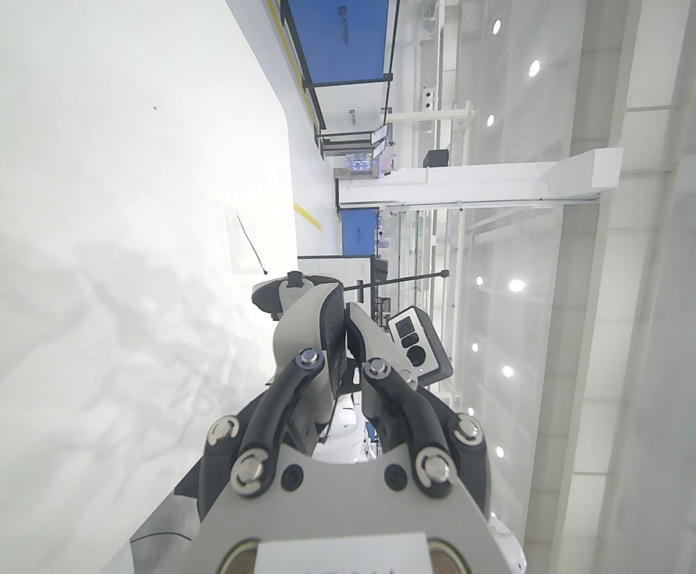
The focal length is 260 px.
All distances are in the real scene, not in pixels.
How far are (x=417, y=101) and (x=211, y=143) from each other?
4.857 meters

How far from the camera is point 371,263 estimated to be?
1136 mm

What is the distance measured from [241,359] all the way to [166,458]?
0.153 m

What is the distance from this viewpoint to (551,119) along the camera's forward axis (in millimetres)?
2751

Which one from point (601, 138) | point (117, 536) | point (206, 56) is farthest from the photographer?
point (601, 138)

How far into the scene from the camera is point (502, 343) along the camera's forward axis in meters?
3.959

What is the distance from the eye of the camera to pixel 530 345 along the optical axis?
3437 millimetres

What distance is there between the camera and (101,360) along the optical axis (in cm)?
17.8

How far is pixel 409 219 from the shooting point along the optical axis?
5.052 m

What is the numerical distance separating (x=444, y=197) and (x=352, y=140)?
1.549 meters

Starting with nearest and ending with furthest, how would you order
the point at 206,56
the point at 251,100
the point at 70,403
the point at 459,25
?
the point at 70,403
the point at 206,56
the point at 251,100
the point at 459,25

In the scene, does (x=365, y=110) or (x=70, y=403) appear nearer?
(x=70, y=403)

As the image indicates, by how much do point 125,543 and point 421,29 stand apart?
18.734ft

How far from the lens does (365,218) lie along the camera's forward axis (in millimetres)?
4322

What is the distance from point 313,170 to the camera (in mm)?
2926

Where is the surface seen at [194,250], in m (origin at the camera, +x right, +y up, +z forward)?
(-0.173, 0.061, 0.277)

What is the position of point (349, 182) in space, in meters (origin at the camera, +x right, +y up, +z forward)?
(0.063, 1.883, 3.745)

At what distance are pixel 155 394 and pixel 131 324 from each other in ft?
0.229

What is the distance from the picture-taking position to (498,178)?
3223mm

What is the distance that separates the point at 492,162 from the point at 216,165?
15.190 ft

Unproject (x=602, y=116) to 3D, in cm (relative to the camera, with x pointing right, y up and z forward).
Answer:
(250.8, 183.9, 228.3)

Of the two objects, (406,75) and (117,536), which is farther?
(406,75)

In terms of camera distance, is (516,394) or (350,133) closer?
(350,133)
